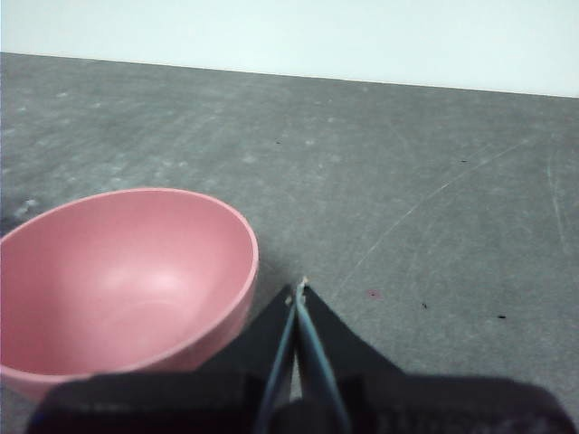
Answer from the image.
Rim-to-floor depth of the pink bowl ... 7.6 cm
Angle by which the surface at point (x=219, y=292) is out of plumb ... 31°
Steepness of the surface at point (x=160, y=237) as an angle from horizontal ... 67°
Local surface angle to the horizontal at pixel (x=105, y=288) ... 54°
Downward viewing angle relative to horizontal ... 36°
